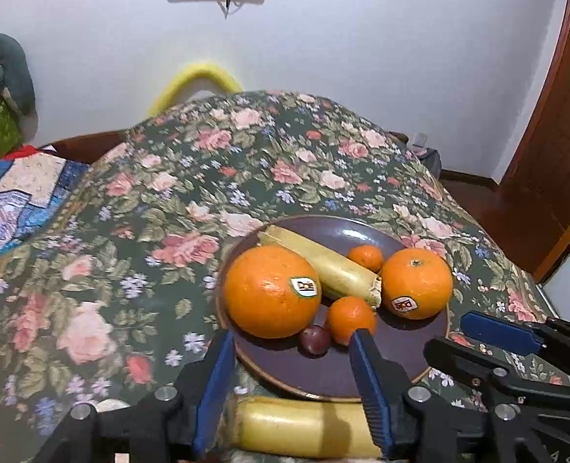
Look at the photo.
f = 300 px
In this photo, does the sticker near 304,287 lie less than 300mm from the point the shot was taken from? yes
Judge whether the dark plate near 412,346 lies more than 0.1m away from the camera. yes
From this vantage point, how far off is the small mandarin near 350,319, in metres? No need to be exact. about 0.20m
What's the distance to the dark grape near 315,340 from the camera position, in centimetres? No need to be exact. about 19cm
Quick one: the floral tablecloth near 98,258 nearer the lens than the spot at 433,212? yes
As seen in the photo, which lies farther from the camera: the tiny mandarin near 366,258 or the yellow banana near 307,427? the tiny mandarin
